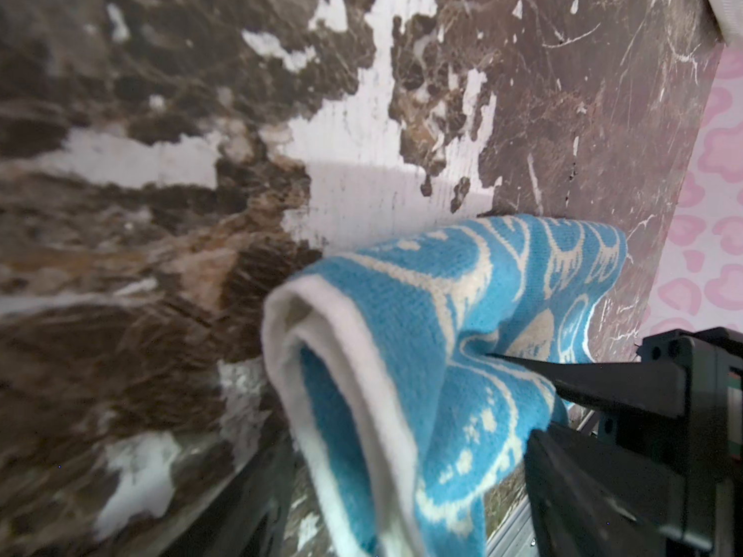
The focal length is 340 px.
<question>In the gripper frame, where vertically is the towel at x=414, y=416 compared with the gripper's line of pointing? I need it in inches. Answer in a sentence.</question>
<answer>The towel is 0.8 inches up.</answer>
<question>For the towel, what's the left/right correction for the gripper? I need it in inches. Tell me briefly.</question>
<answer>Close to 0.1 inches right.</answer>
